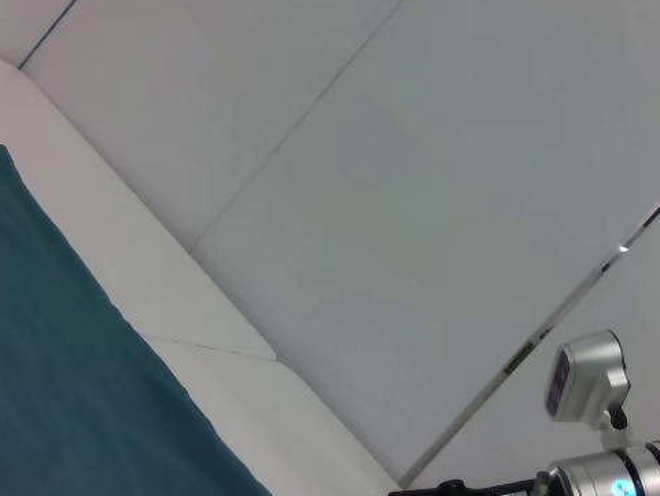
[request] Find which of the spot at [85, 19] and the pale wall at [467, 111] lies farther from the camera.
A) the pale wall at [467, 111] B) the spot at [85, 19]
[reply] B)
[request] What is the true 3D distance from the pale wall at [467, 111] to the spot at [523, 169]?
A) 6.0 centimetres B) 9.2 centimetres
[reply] B)
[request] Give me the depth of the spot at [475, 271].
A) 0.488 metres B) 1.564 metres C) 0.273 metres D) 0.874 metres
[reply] D)
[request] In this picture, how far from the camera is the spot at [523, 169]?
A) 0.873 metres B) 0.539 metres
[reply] A)
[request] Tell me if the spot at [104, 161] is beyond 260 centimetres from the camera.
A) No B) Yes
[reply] A)
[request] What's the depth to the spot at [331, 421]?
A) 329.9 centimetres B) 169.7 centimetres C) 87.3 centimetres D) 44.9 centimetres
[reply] C)
